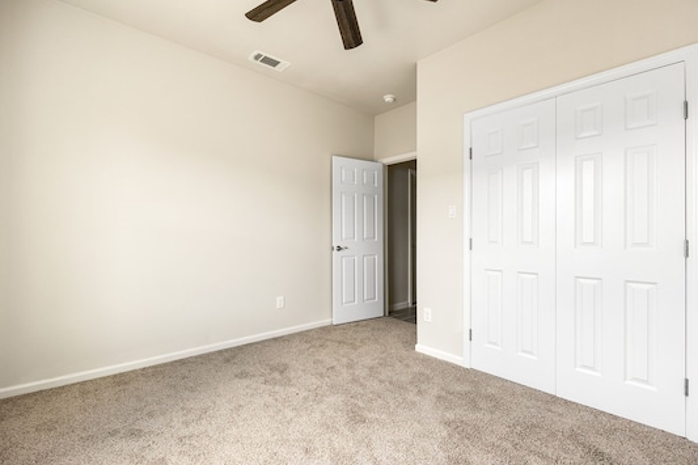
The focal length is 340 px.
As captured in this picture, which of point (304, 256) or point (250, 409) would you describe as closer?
point (250, 409)

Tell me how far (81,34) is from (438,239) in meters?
3.21

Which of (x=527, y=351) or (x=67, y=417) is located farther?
(x=527, y=351)

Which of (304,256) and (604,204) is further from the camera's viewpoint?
(304,256)

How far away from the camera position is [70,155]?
2.49 meters

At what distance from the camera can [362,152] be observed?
4.52m

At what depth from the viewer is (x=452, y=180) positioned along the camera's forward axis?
2.94m

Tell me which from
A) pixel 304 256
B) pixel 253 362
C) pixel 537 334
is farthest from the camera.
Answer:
pixel 304 256

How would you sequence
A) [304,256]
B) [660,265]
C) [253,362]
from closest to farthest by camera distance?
[660,265], [253,362], [304,256]

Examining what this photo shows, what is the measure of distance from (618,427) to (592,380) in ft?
0.94

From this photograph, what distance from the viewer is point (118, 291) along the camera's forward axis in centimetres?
268

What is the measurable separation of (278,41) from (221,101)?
80cm

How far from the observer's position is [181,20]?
2674 millimetres

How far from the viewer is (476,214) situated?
2.77 meters

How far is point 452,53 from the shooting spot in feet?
9.69

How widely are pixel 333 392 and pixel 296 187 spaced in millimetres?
2254

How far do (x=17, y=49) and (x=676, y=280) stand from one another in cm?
431

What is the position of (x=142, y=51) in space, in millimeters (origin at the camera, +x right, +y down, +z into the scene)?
(-1702, -1484, 2821)

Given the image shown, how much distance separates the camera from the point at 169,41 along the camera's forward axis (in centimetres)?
297

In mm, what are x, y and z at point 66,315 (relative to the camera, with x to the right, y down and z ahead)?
(-2048, 598, 2460)

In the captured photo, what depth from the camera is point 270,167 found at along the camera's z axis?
3.64 metres

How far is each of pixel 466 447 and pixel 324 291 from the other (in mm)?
2538

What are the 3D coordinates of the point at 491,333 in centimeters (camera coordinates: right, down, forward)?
(112, 79, 267)
